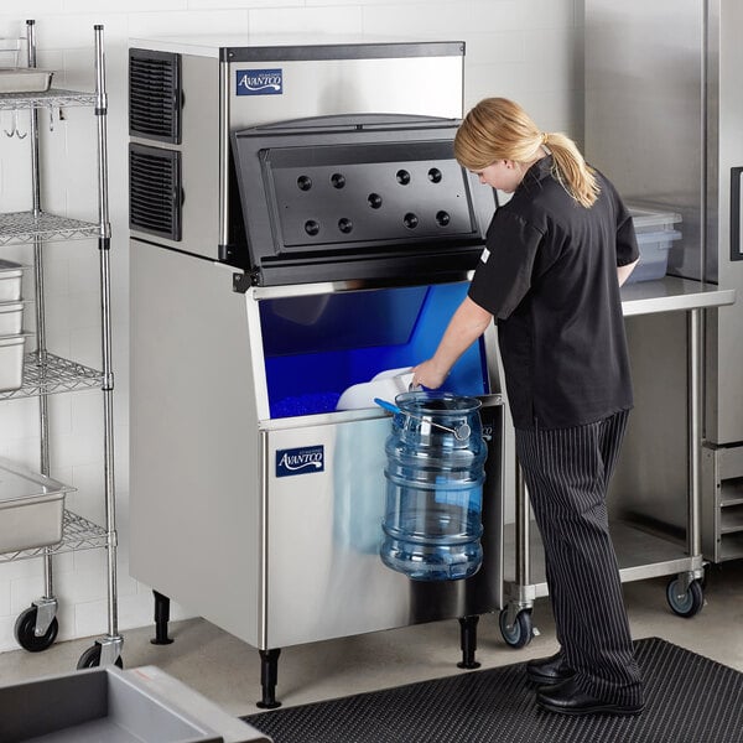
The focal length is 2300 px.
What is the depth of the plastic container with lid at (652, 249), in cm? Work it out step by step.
Edges: (655, 209), (655, 280)
Physical size ≈ 22.0 cm
Size in the image = 280 − 209 = 71 px
Depth = focal length × physical size / size in the image = 2300 × 22.0 / 71 = 712.7 cm
